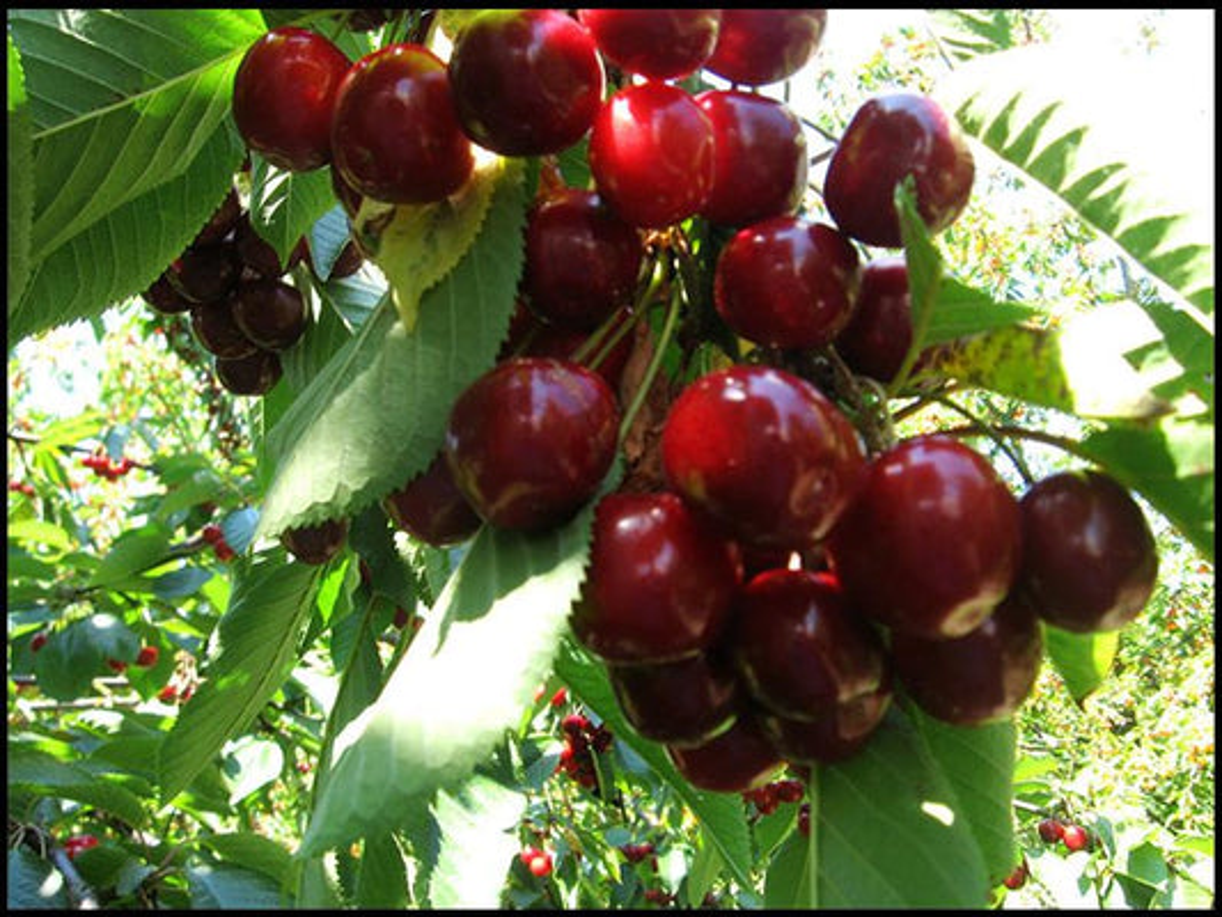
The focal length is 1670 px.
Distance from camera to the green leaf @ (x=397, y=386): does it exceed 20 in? no
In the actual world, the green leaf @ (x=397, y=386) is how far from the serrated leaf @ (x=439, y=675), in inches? 1.8 in
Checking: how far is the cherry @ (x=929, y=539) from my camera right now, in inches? 8.2 in
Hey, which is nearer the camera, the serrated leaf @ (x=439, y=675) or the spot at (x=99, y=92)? the serrated leaf @ (x=439, y=675)
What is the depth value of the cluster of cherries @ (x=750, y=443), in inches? 8.2 in
